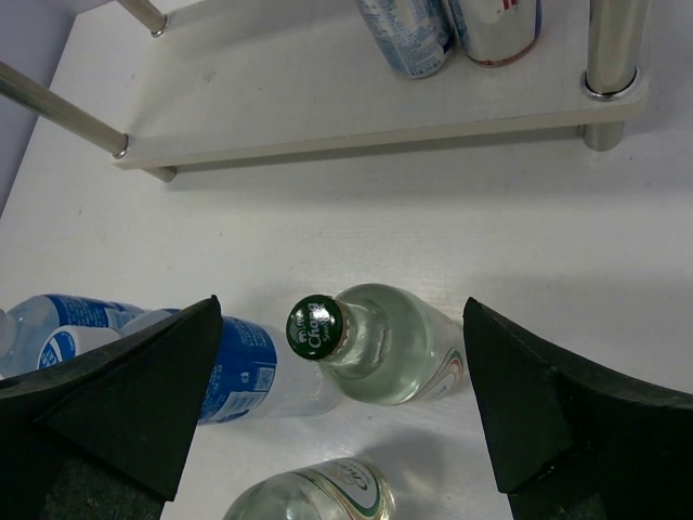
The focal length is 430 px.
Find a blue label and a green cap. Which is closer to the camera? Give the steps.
Blue label: at (242, 379), depth ≈ 23.5 cm
Green cap: at (316, 319), depth ≈ 17.4 cm
Depths: 17.4 < 23.5
Closer: green cap
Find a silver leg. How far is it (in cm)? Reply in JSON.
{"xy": [617, 21], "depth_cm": 19.8}
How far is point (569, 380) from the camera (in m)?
0.08
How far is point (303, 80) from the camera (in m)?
0.37
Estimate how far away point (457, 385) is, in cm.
28.6
